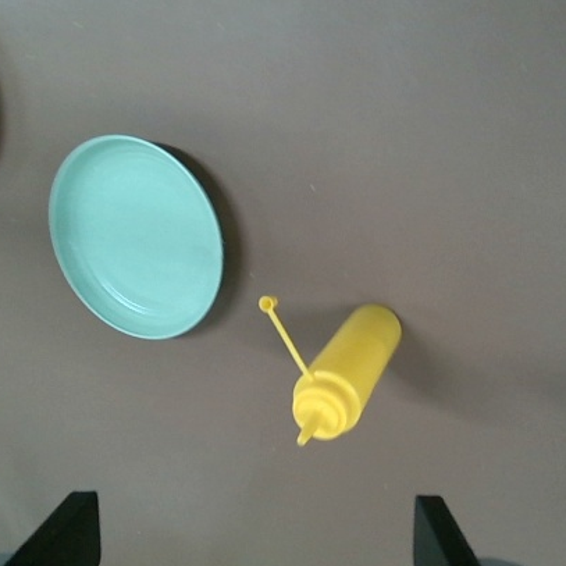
Across and up/down, how far is the mint-green plate at (132, 237) from where the TCP is pointing, in mm? Count right and down as positive. -149, -89
How far away from the viewer does the mint-green plate at (132, 237) sit, in mm? 535
What is the forward (approach-axis) distance from the jaw tips to the yellow squeeze bottle at (346, 372), in mm? 198
Check whether the end effector's approach axis comes within 30 mm of the yellow squeeze bottle at (346, 372). No.
